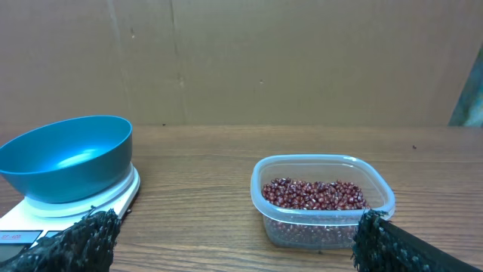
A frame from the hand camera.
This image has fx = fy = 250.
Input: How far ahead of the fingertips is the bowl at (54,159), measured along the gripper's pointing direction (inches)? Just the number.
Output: 10.4
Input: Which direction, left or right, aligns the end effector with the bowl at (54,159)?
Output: left
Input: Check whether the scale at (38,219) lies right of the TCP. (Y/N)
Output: N
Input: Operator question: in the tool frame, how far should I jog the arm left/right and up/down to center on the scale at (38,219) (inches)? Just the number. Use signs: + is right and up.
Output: (-10.4, -6.3)
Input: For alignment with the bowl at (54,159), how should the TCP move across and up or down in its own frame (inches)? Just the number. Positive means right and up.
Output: (-11.8, -5.0)
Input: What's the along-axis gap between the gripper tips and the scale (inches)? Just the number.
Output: 6.6
